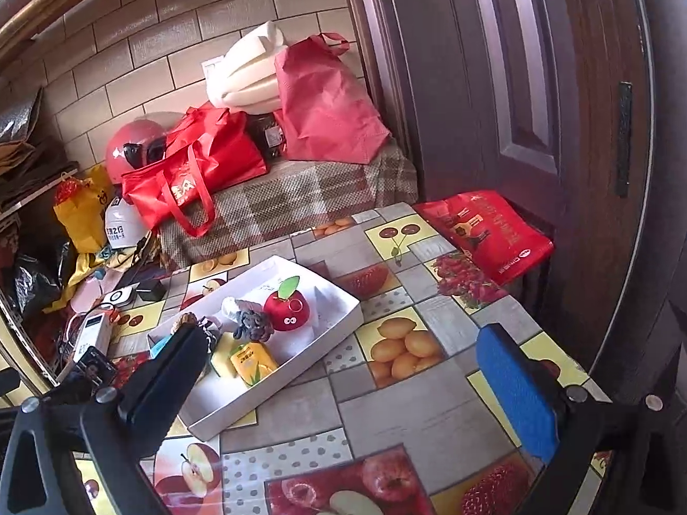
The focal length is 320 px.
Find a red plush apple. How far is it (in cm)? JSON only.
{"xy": [288, 310], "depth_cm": 44.5}
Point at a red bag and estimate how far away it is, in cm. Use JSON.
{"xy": [329, 119], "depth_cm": 77.0}
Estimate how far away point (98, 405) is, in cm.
6.0
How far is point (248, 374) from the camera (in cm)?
38.5
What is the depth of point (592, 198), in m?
0.359
